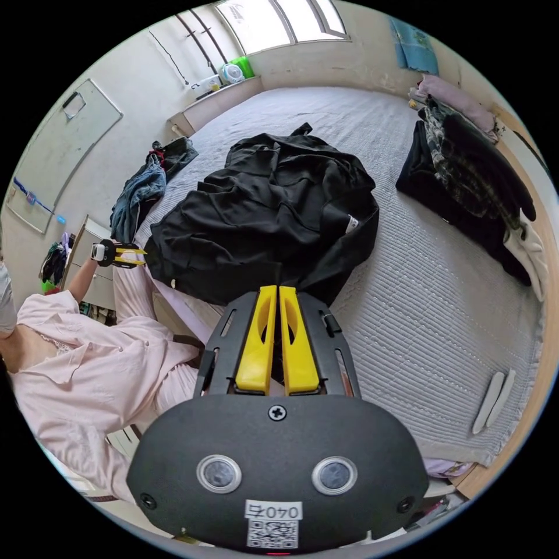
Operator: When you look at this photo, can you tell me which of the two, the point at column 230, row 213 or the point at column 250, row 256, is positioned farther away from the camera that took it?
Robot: I think the point at column 230, row 213.
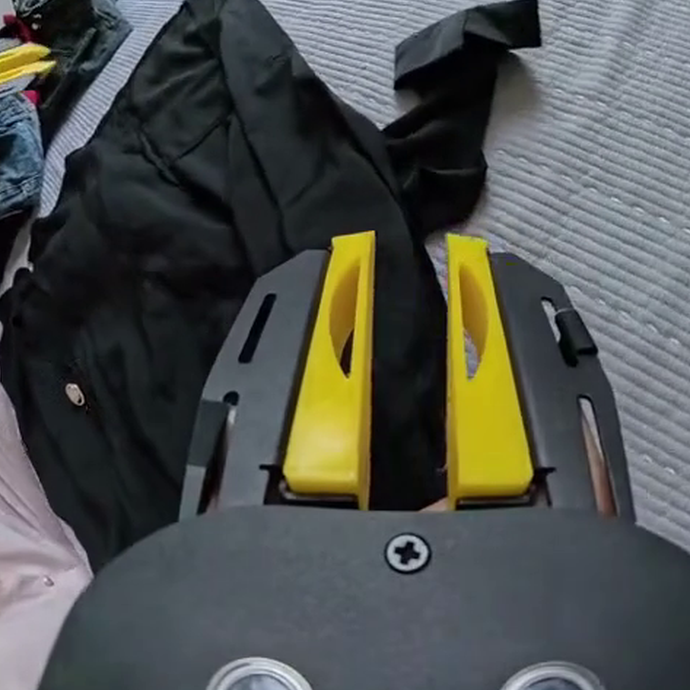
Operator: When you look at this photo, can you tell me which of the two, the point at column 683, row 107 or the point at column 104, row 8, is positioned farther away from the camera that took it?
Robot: I think the point at column 104, row 8.
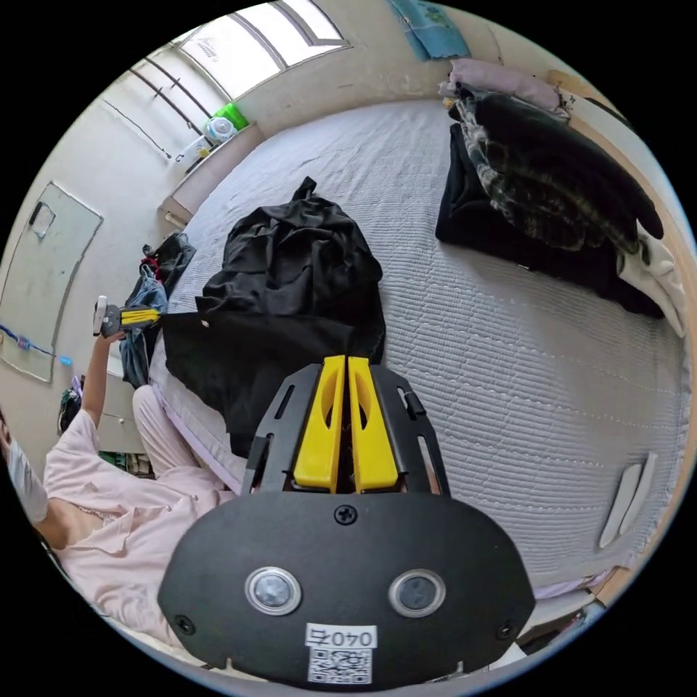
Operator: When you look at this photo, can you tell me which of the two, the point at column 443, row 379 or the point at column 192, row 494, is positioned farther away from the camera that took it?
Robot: I think the point at column 192, row 494.
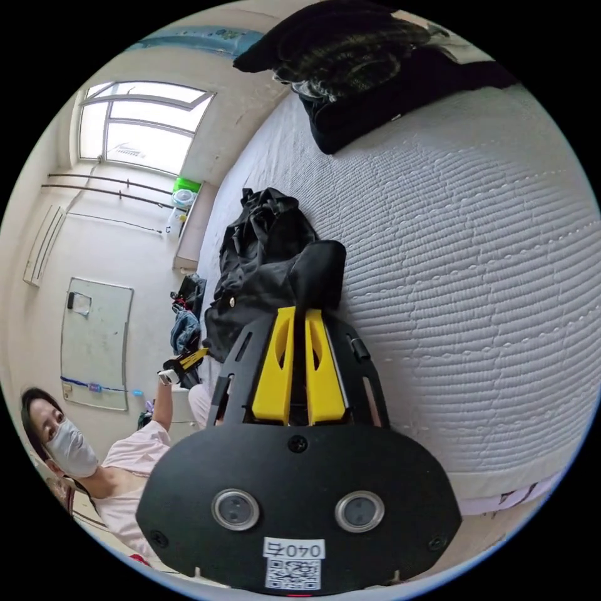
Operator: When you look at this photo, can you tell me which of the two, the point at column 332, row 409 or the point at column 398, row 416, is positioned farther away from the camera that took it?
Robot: I think the point at column 398, row 416.
